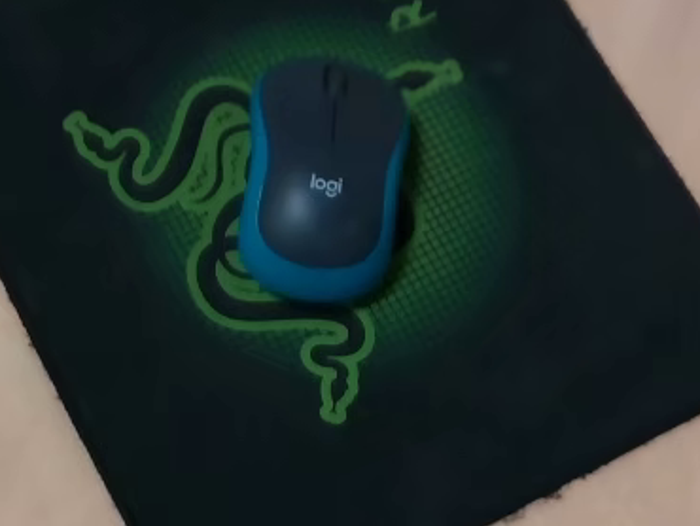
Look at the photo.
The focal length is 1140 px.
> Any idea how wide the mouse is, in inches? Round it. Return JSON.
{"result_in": 2}
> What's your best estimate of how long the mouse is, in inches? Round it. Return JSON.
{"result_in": 3}
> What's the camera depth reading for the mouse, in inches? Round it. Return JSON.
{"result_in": 16}
